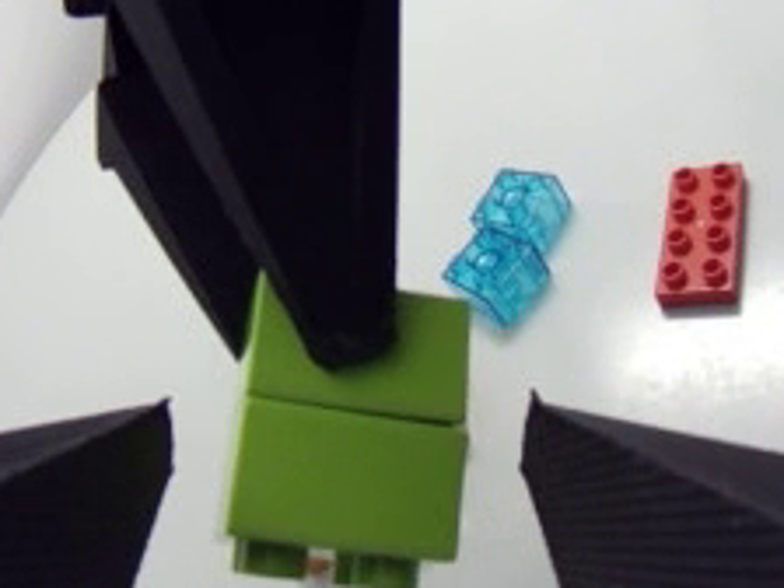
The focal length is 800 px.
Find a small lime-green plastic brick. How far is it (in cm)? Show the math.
Position in the image: (344, 477)
Edges: (236, 469), (457, 503)
Size in the image = sqrt((457 - 236)^2 + (503 - 469)^2) = 224 px
Real size: about 3.0 cm
Depth = focal length * real size / size in the image = 800 * 3.0 / 224 = 10.7 cm
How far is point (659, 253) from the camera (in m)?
0.30
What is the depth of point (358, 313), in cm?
10.7
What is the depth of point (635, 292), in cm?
29.7
